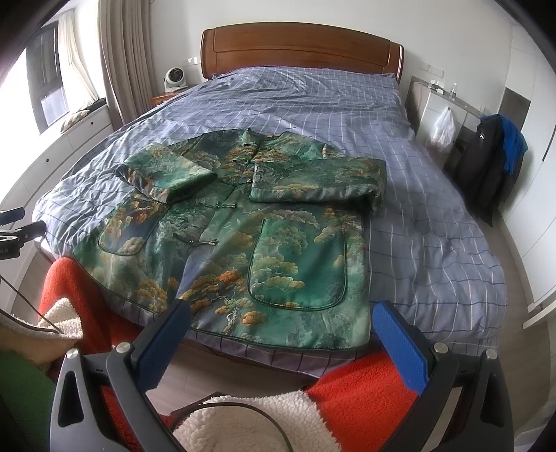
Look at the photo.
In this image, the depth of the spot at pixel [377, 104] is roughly 1.106 meters.
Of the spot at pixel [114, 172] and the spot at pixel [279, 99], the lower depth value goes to the spot at pixel [114, 172].
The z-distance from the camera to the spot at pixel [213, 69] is 1.481 meters.
